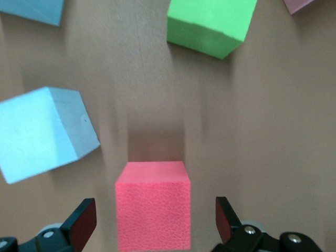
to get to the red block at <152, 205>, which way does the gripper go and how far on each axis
Left 0.2 centimeters, down 0.2 centimeters, back 0.4 centimeters.
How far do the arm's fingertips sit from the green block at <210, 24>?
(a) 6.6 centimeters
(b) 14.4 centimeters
(b)
